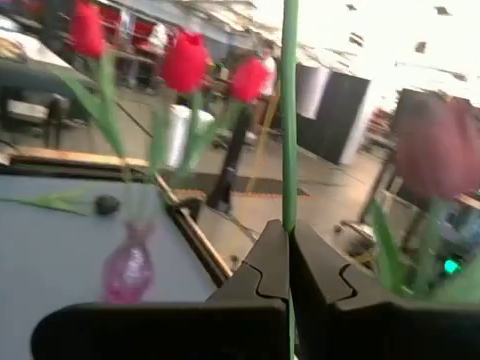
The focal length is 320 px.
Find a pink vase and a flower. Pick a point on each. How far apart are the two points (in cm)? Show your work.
Pink vase: at (127, 275), depth ≈ 38.9 cm
Flower: at (185, 58), depth ≈ 26.2 cm
Gap across the image ≈ 23.6 cm
Depth gap = 38.9 - 26.2 = 12.7 cm
Total distance = sqrt(gap across the image^2 + depth gap^2) = sqrt(23.6^2 + 12.7^2) = 26.8 cm
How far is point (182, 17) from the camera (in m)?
4.43
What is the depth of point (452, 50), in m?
3.48
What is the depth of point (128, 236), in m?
0.39
